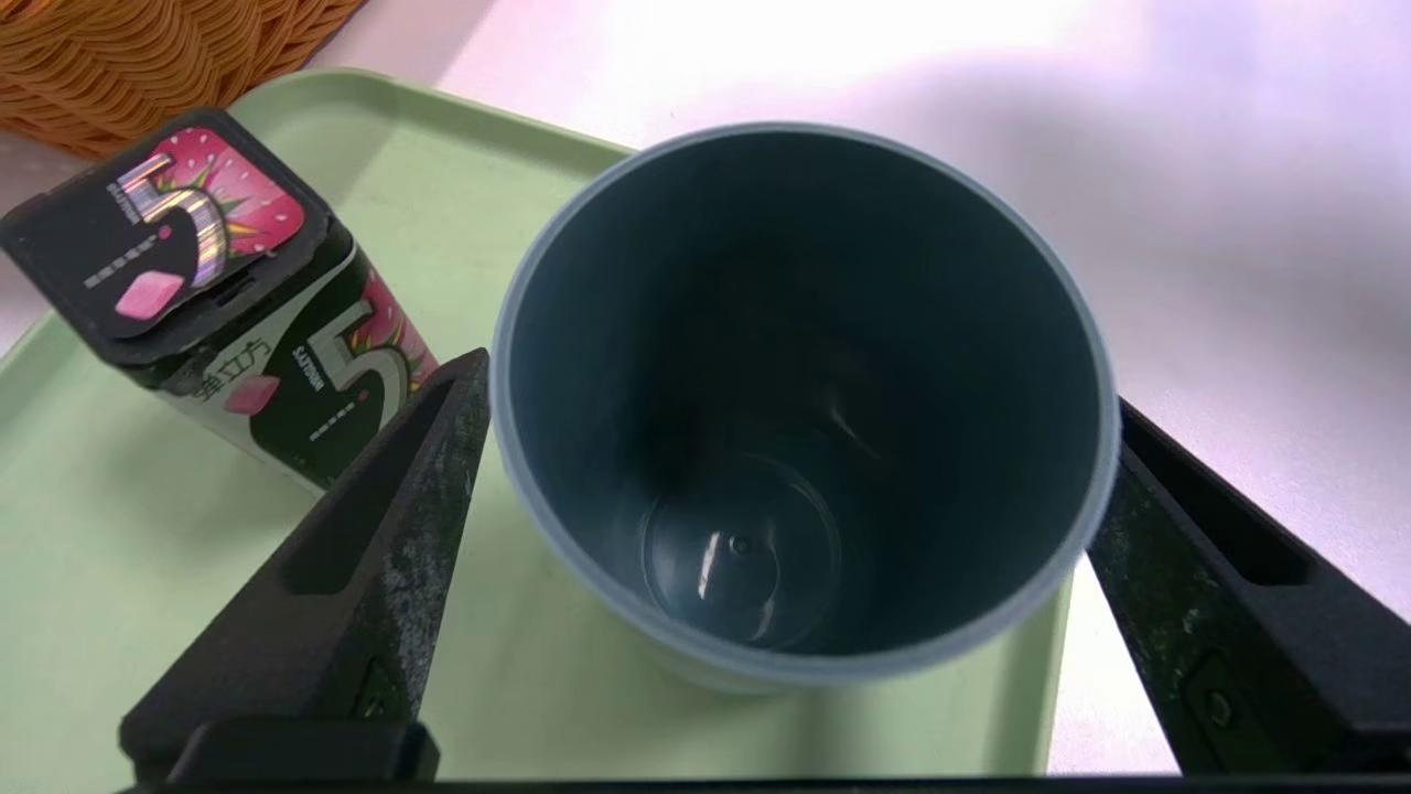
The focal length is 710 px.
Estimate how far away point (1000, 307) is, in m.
0.096
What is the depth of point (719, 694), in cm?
16.3
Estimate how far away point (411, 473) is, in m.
0.090
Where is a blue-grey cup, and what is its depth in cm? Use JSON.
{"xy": [805, 407], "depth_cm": 14.5}
